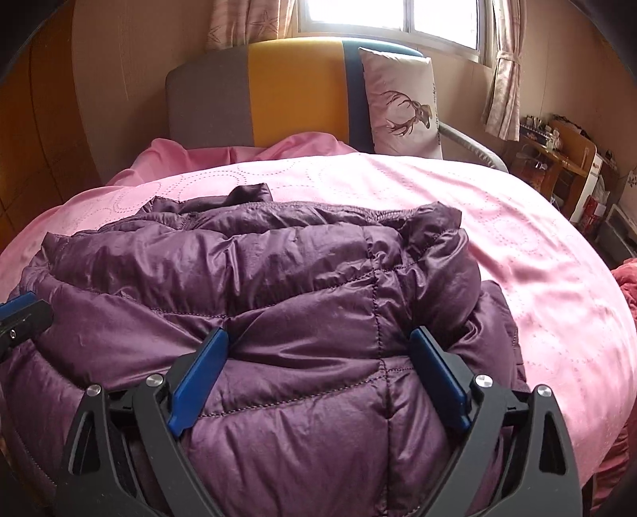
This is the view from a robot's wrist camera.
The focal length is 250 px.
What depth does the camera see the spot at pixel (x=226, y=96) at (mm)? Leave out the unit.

729

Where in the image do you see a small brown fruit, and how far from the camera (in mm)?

Not in the image.

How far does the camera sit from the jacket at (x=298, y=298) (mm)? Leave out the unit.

117

